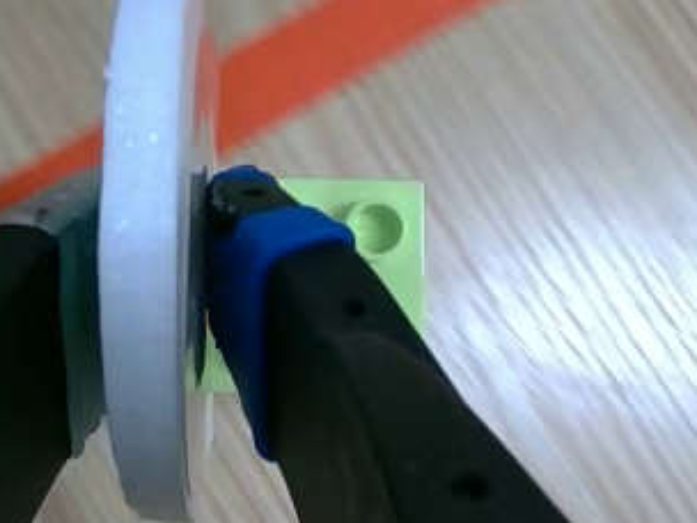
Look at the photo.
the spot at pixel [576, 214] to the spot at pixel [390, 375] depth separation: 4.9 inches
the spot at pixel [585, 505] to the spot at pixel [154, 338] depth separation: 4.3 inches
camera depth of the spot at pixel [134, 141]: 3.5 inches
the spot at pixel [686, 262] depth estimate: 8.2 inches
the spot at pixel [482, 136] observed depth: 8.0 inches
straight-line distance the spot at pixel [576, 214] to the spot at pixel [154, 338]: 5.4 inches
